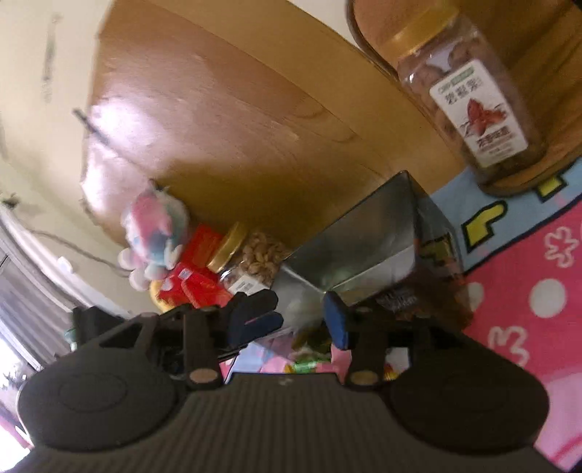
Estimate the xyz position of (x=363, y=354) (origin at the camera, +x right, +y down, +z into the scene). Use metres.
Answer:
(0.022, 0.033, 0.066)

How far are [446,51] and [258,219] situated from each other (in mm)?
400

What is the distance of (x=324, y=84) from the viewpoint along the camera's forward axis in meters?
0.292

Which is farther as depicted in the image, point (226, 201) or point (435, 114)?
point (226, 201)

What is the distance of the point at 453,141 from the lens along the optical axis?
20.4cm

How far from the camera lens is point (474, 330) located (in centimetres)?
14.9

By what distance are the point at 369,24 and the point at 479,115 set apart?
151 millimetres

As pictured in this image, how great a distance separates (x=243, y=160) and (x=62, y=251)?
0.747 meters

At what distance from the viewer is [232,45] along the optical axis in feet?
0.899

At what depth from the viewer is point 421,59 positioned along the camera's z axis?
6.37 inches

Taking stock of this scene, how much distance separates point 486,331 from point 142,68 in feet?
1.654

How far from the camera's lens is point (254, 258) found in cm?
38.5

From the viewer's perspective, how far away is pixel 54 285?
2.668ft

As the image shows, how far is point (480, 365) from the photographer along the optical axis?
4.9 cm

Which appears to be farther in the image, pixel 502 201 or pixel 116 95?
pixel 116 95

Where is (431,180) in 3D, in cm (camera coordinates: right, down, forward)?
(20.2, -7.1, 32.4)

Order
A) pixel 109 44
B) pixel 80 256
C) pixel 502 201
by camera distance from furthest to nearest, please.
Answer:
pixel 80 256
pixel 109 44
pixel 502 201

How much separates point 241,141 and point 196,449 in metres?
0.390

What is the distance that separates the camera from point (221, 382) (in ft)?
0.183

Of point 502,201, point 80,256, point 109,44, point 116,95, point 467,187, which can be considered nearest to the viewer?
point 502,201

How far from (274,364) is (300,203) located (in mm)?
253

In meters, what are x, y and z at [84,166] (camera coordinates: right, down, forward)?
(-0.479, -0.158, 0.508)

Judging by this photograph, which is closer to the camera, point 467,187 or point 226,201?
point 467,187
